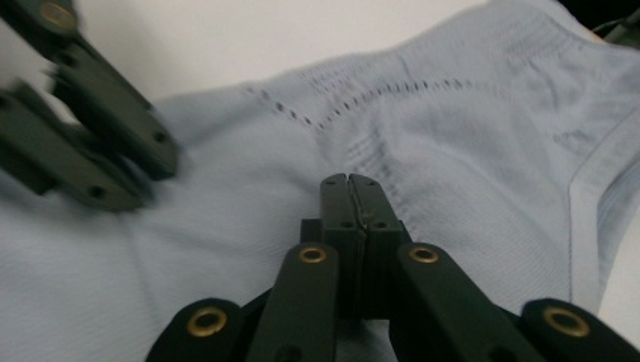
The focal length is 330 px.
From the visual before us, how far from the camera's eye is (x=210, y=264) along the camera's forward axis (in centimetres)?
8.9

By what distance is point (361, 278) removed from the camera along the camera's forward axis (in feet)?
0.254

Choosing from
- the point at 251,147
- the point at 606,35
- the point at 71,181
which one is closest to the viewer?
the point at 71,181

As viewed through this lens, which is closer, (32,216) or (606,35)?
(32,216)

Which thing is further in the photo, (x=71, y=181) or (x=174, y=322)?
(x=71, y=181)

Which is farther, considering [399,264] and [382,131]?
[382,131]

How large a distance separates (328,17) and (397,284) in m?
0.183

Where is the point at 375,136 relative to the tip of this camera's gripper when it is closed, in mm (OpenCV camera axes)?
(13, -24, 15)

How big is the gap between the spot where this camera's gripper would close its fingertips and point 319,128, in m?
0.029

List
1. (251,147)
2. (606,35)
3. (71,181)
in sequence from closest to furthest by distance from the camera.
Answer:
1. (71,181)
2. (251,147)
3. (606,35)

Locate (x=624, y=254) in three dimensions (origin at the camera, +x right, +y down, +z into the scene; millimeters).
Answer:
(148, 36, 158)

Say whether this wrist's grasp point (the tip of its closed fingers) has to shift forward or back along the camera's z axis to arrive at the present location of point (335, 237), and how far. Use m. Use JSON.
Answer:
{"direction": "back", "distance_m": 0.038}

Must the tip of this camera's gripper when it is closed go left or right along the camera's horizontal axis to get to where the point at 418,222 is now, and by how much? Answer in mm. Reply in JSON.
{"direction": "right", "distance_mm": 25}

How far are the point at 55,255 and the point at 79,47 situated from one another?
6.2cm

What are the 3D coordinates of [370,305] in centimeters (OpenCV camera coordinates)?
(1.2, 3.0, 7.8)

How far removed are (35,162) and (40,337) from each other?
0.048 meters

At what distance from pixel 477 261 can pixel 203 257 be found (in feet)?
0.280

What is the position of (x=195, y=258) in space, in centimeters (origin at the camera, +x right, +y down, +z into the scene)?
(-3.4, 2.1, 8.9)

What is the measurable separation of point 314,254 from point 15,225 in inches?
3.81

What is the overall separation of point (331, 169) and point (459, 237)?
4.9cm

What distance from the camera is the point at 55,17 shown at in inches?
3.46

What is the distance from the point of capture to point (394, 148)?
0.411 ft

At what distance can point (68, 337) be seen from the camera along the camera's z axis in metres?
0.082

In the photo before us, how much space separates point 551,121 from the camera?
0.573 ft

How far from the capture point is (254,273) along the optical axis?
91 millimetres

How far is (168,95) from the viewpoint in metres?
0.142

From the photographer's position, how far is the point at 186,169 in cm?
9.9
